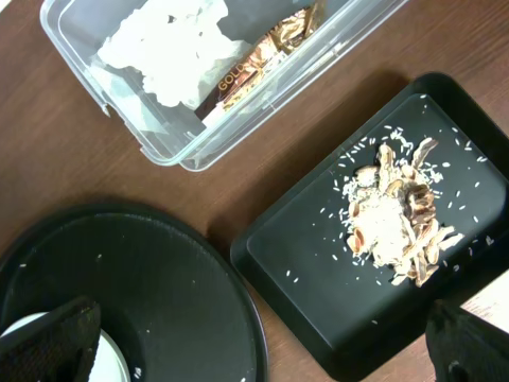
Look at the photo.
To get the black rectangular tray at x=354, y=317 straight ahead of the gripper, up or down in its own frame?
down

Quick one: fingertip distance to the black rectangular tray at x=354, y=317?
about 0.309 m

